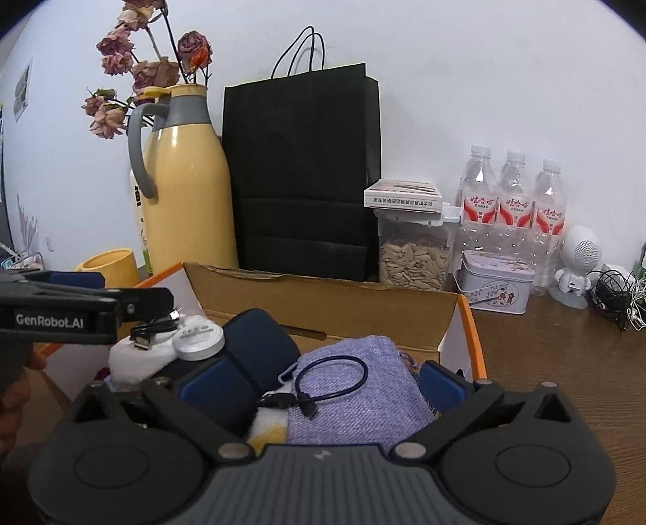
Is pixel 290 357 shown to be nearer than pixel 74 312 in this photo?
No

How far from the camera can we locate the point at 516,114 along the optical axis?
353 mm

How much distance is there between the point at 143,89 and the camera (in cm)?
32.7

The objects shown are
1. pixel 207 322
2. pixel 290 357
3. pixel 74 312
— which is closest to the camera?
pixel 74 312

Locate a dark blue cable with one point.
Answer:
[331,374]

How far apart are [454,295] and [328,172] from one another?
24.8 centimetres

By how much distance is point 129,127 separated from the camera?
10.46 inches

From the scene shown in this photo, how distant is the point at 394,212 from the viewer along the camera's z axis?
0.36m

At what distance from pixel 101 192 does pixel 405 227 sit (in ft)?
3.11

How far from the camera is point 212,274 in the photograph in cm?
33.8

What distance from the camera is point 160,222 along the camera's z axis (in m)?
0.35

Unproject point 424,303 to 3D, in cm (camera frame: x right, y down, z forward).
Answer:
(9.5, 1.1, 27.4)

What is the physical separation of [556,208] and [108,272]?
0.68 m

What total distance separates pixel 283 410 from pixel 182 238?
11.39 inches

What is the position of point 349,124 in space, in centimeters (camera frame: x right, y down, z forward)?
(3.4, -22.2, 35.6)

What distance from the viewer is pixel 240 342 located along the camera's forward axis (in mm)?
224

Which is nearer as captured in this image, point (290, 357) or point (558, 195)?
point (290, 357)

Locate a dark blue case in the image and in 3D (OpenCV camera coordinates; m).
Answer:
(259, 347), at (-0.052, 0.045, 0.233)

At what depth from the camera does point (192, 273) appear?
0.35 m

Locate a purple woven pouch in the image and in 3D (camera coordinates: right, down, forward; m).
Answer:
[377, 407], at (0.031, 0.067, 0.162)
